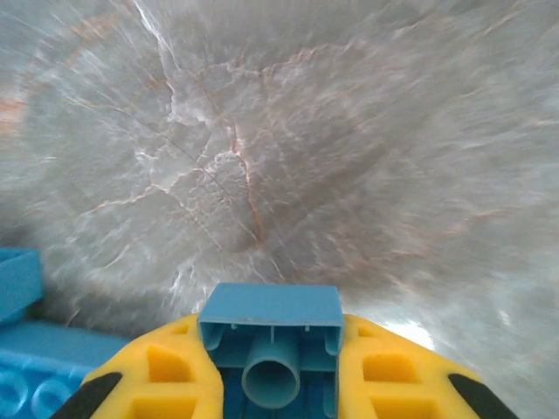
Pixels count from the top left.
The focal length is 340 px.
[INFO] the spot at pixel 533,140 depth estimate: 10.3 centimetres
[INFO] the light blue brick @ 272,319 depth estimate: 7.2 centimetres
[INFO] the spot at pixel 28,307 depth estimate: 13.3 centimetres
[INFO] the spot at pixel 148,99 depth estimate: 11.4 centimetres
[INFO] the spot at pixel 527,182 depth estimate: 10.5 centimetres
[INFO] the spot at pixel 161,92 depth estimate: 11.4 centimetres
